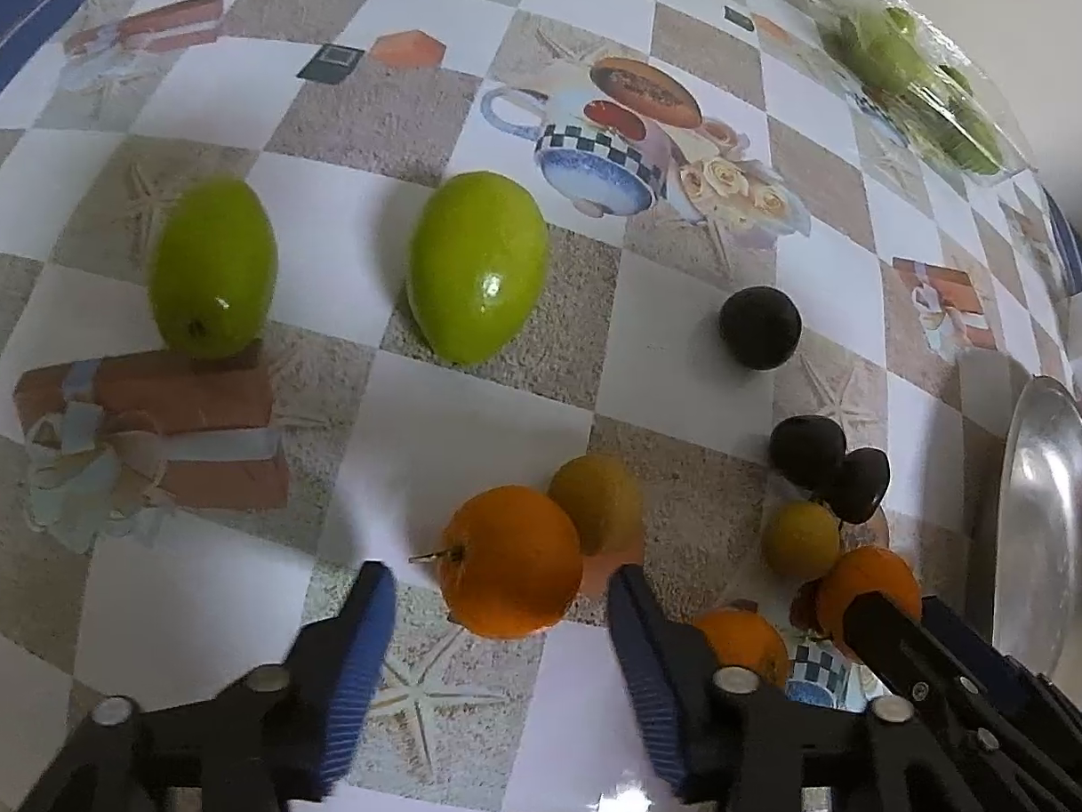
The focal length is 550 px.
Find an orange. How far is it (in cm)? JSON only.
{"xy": [508, 560], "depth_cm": 11.6}
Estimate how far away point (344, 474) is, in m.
0.146
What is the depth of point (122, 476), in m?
0.132
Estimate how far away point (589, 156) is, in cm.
18.7
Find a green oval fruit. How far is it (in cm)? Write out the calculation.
Pixel: (478, 244)
Opposite edges: (411, 247), (541, 290)
Size in pixels = √((541 - 411)² + (290 - 247)²) = 137 px
Actual size ≈ 3.6 cm
Depth = focal length × actual size / size in pixels = 550 × 3.6 / 137 = 14.5 cm
